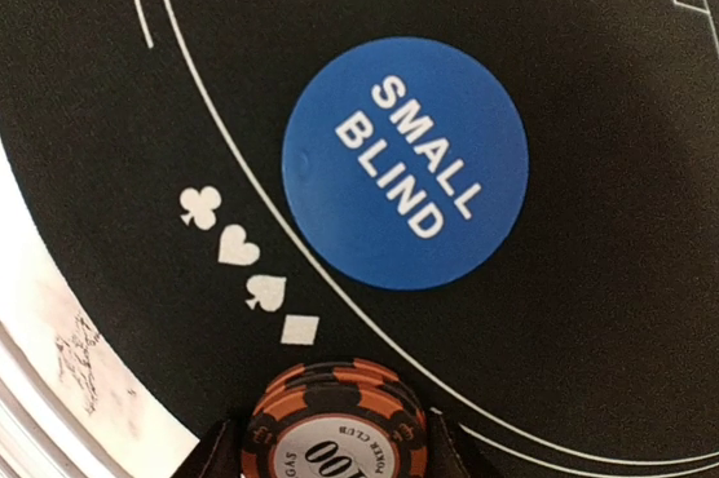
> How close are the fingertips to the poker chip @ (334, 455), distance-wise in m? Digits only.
0.011
